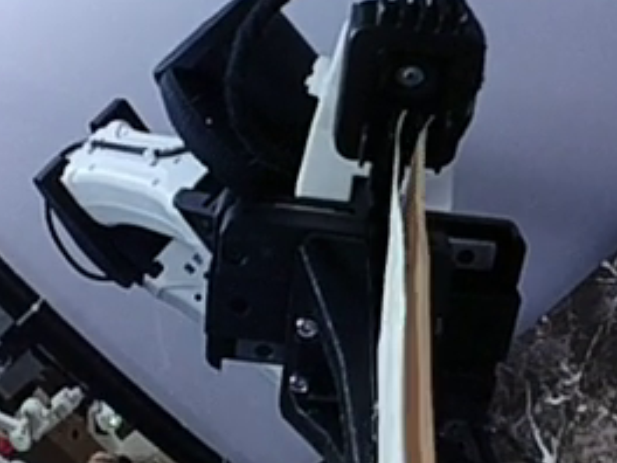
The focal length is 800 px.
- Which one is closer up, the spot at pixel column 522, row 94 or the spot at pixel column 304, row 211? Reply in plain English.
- Comparing the spot at pixel column 522, row 94 with the spot at pixel column 304, row 211, the nearer to the camera is the spot at pixel column 304, row 211.
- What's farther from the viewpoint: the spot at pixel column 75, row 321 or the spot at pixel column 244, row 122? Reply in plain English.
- Of the spot at pixel column 75, row 321 and the spot at pixel column 244, row 122, the one sitting further away is the spot at pixel column 75, row 321.
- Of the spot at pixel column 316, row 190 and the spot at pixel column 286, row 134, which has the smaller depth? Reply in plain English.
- Measured from the camera, the closer of the spot at pixel column 316, row 190 and the spot at pixel column 286, row 134 is the spot at pixel column 316, row 190.
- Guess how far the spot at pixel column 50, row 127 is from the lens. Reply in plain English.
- The spot at pixel column 50, row 127 appears at a camera distance of 0.778 m.
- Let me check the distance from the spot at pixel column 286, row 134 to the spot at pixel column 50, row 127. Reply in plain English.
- The segment joining the spot at pixel column 286, row 134 and the spot at pixel column 50, row 127 has a length of 0.540 m.
